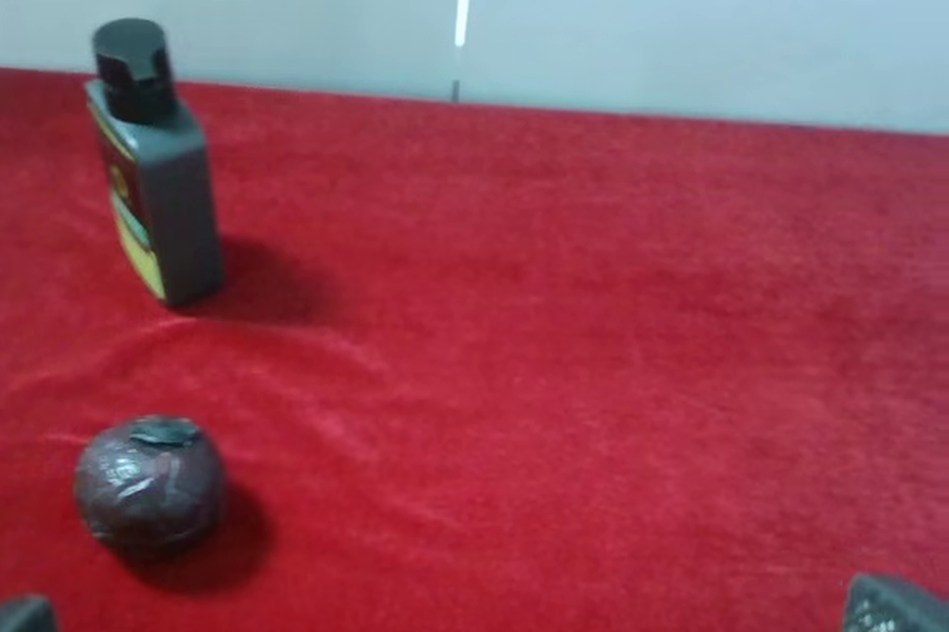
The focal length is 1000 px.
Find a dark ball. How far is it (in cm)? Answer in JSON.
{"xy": [152, 483], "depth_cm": 38.5}
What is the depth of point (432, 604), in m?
0.41
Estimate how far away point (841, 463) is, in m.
0.46
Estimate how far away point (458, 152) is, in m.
0.61
